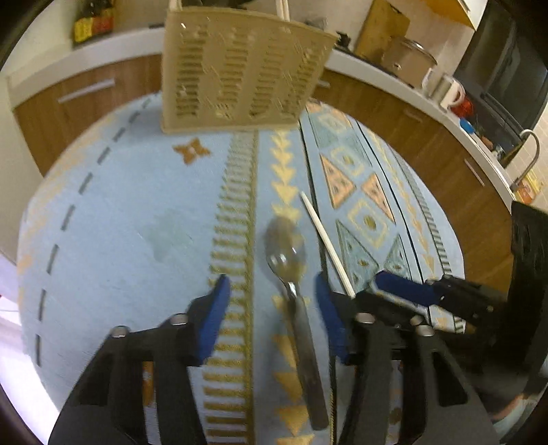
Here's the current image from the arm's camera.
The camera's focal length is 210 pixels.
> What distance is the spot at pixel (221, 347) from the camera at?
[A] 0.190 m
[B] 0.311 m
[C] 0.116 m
C
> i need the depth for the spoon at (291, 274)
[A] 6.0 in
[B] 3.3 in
A
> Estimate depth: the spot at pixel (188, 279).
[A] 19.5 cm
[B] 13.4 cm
B
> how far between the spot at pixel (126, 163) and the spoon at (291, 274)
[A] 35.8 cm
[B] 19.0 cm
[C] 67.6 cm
B
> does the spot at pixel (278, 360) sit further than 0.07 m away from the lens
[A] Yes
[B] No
A
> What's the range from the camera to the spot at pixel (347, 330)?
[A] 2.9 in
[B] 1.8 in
A
